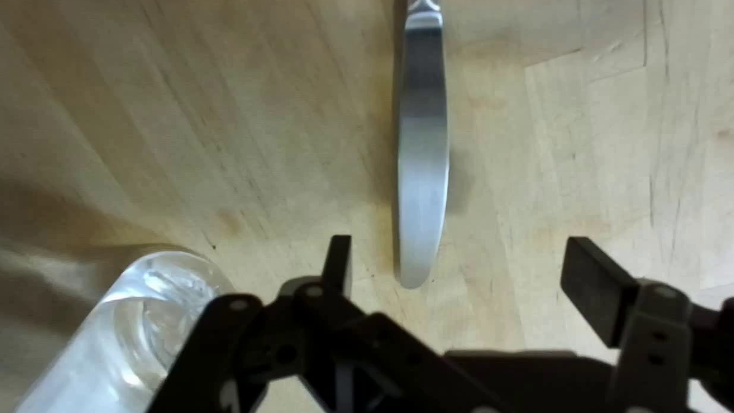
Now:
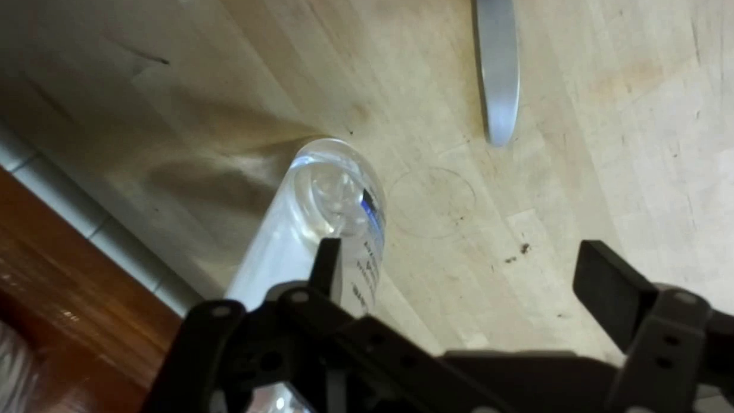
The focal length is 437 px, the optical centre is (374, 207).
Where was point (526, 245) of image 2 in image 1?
hidden
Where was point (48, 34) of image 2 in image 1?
out of view
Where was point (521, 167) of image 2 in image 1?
[435, 313]
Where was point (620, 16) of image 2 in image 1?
[572, 159]
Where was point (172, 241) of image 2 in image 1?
out of view
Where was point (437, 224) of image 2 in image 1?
hidden
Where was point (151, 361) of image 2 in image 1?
out of view
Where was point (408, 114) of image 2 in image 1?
[296, 233]
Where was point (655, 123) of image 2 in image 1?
hidden
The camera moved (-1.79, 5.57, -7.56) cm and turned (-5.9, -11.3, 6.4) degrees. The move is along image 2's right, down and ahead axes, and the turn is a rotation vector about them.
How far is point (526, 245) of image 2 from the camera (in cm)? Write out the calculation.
Same point in image 1: hidden, so can't triangulate
Depth ~ 35.1 cm
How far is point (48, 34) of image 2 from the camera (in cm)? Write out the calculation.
Same point in image 1: out of view, so can't triangulate
Depth ~ 28.8 cm
